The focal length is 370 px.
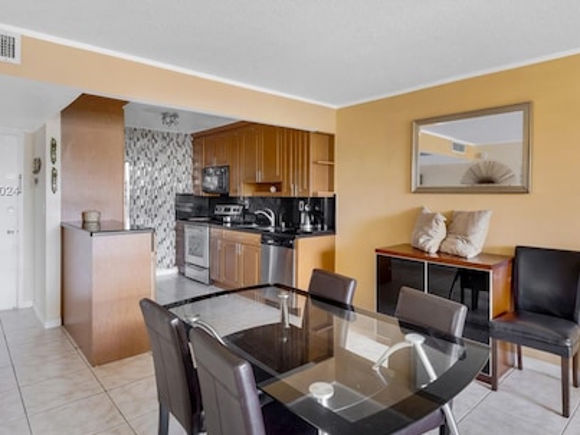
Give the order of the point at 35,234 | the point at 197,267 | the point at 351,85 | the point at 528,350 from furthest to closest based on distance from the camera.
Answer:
1. the point at 197,267
2. the point at 35,234
3. the point at 351,85
4. the point at 528,350

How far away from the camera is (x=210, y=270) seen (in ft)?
18.1

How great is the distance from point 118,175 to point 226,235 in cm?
165

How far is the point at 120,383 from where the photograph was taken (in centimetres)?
277

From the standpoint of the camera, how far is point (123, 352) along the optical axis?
3.16m

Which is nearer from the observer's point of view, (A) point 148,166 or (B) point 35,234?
(B) point 35,234

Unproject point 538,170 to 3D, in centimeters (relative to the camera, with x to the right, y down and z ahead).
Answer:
(194, -37, 284)

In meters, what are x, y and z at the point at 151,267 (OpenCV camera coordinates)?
(-1.21, 0.42, 3.30)

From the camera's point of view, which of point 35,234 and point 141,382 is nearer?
point 141,382

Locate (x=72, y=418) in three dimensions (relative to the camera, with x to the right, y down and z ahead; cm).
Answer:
(-131, 120, 235)

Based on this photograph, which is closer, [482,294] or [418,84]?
[482,294]

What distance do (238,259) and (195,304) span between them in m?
2.60

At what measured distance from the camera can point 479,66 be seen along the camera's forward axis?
2.98m

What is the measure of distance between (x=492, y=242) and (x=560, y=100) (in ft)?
3.96

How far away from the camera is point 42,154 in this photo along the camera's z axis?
3.79 m

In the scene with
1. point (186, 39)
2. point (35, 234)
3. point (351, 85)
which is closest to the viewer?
point (186, 39)

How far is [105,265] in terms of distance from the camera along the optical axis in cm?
305

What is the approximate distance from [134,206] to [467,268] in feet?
15.8

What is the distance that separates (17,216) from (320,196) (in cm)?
351

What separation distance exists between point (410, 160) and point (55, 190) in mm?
3547

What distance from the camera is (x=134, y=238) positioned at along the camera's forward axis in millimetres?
3186

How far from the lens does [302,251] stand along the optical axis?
4.25 m

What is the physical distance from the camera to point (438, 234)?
3194 millimetres
